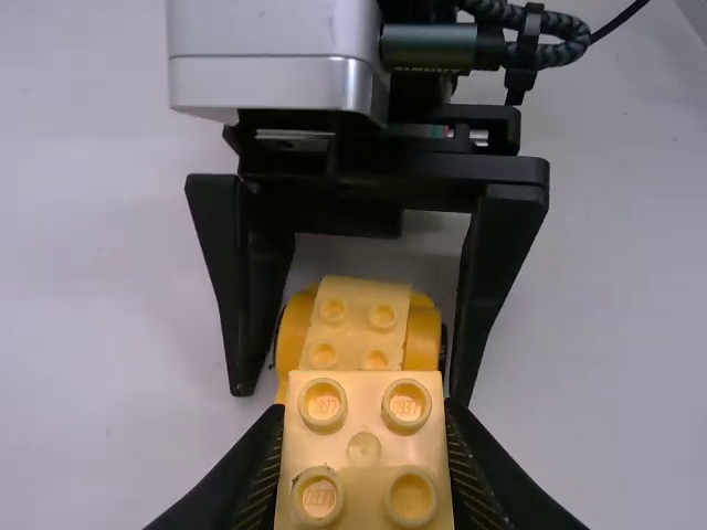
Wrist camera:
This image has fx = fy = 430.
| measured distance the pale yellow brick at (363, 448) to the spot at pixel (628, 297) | 15.9 centimetres. |
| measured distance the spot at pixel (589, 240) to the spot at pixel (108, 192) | 24.9 centimetres. |
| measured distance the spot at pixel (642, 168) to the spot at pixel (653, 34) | 15.1 centimetres. |
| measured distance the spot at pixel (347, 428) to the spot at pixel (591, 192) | 19.8 centimetres. |
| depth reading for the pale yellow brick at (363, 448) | 8.6 centimetres. |
